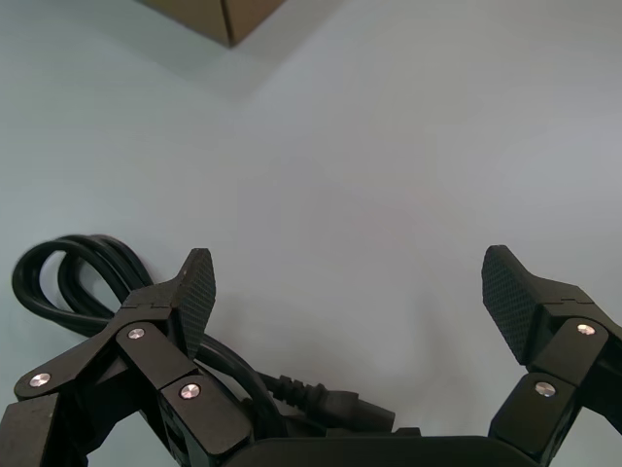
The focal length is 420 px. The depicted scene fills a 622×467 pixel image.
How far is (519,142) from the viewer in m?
0.266

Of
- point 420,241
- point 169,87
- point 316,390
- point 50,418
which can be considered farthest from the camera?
point 169,87

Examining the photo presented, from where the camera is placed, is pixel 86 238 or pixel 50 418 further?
pixel 86 238

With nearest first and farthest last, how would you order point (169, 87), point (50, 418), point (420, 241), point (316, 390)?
1. point (50, 418)
2. point (316, 390)
3. point (420, 241)
4. point (169, 87)

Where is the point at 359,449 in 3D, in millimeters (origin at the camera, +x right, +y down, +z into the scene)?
(8, 36, 71)

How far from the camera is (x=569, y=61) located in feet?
0.971

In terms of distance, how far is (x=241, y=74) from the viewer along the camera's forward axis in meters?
0.306

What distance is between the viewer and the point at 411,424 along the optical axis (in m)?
0.197

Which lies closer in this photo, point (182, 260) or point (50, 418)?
point (50, 418)

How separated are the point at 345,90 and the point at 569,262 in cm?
17.7

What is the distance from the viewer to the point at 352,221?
24.7 cm

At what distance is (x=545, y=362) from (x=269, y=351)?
5.81 inches

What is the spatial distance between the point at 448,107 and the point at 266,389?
0.212 m

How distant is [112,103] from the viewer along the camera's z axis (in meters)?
0.300

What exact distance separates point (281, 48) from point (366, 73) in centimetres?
6.8

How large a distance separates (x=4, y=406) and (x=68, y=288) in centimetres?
6.3

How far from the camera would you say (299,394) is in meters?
0.196

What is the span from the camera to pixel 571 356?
0.306ft

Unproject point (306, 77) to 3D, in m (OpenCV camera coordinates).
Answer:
(-0.003, -0.111, 0.301)

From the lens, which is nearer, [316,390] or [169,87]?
[316,390]

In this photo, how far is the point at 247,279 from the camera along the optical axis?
0.769ft

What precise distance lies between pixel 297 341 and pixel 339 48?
21.7 cm

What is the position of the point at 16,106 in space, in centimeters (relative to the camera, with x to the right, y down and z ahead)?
(-21.0, -9.0, 30.4)
